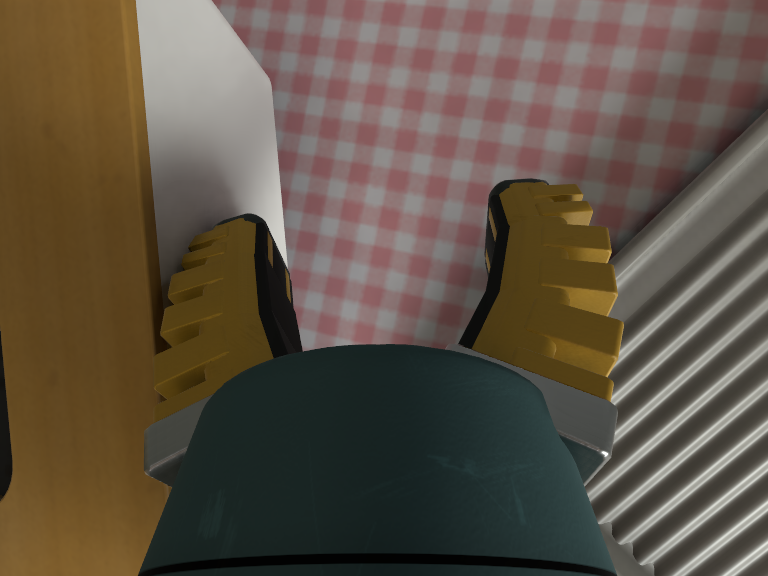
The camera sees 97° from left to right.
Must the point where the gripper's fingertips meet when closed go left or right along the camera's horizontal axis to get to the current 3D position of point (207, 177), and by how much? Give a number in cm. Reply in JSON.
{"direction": "left", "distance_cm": 6.0}

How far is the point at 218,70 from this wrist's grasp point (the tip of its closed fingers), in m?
0.095

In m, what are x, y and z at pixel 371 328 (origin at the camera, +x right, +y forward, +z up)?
(-0.009, 0.233, -0.028)

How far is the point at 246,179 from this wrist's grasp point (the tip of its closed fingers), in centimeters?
7.2

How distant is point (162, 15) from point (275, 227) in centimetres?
8.6

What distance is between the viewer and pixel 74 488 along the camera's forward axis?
9.3cm

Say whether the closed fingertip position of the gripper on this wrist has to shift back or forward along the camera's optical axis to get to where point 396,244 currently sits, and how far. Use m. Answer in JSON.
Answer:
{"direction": "forward", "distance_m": 0.111}

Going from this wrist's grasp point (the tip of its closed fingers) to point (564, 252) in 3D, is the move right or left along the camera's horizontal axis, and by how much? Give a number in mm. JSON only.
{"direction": "right", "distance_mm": 43}

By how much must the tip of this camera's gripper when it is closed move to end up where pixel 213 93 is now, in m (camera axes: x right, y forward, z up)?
(-0.062, 0.009, 0.059)

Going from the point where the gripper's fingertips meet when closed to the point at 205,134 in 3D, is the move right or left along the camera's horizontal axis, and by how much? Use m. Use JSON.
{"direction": "left", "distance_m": 0.062}

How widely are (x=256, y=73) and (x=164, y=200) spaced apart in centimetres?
10.4

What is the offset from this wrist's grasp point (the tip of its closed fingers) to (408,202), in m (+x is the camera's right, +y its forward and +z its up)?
(0.017, 0.109, 0.043)

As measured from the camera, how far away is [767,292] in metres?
0.191

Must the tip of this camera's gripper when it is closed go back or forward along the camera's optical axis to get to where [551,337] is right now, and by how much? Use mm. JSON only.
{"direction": "back", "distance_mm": 54}

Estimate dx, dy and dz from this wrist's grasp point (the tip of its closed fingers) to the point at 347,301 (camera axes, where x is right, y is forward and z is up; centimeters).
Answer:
(-2.4, 11.7, -2.3)

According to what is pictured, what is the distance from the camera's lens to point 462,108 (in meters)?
0.220

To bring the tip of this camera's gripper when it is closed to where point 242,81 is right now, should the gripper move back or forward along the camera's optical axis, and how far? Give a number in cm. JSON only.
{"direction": "forward", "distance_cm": 3.2}

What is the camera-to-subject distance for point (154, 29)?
0.099 metres

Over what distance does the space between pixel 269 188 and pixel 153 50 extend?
73 mm

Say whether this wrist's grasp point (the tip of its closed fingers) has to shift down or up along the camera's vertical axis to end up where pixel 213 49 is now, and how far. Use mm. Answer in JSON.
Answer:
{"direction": "up", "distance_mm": 77}
